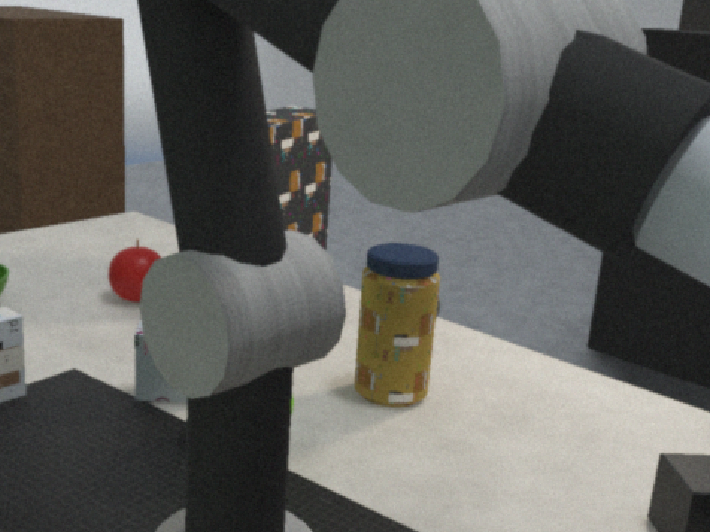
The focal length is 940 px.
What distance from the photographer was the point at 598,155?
283mm

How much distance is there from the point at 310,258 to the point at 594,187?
249 mm

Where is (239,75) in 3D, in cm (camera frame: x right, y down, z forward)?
(-6.0, -10.0, 48.6)

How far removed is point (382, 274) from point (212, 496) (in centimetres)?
32.8

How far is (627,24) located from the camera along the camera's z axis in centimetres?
32.5

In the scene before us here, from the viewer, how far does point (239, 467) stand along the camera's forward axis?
1.693 feet

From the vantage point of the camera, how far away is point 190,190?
0.487m

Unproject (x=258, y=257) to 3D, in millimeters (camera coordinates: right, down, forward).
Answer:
(-51, -5, 491)

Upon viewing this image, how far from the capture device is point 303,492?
689mm

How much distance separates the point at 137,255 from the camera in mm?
1026

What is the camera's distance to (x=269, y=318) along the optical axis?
483 mm

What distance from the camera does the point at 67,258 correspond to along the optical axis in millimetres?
1183

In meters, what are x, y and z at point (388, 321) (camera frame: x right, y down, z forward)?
(0.028, 0.048, 0.814)

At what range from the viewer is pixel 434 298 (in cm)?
82.5
